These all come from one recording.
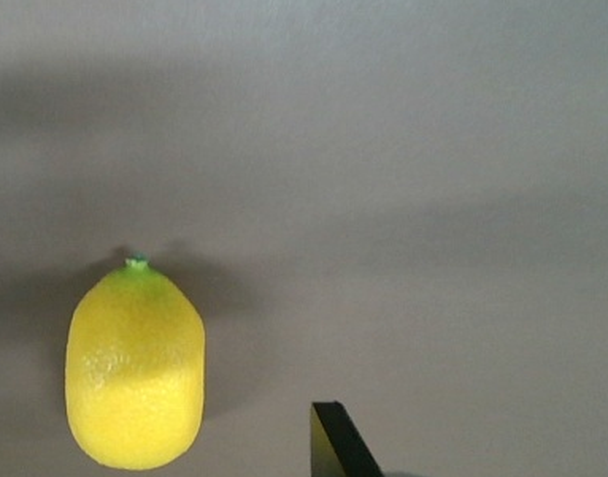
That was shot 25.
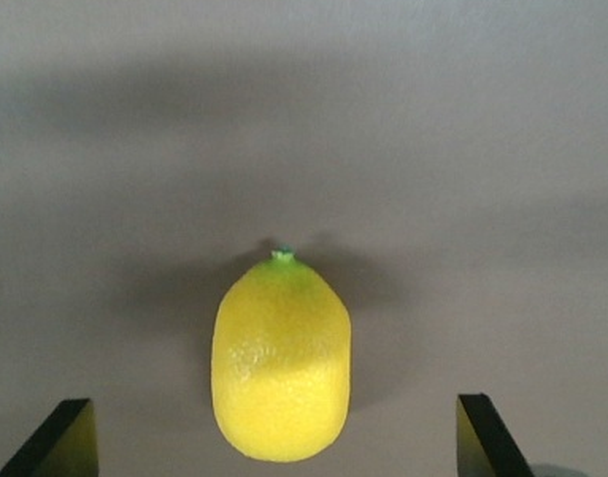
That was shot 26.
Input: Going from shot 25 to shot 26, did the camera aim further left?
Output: yes
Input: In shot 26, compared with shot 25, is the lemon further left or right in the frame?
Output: right
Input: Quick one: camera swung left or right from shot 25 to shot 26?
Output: left
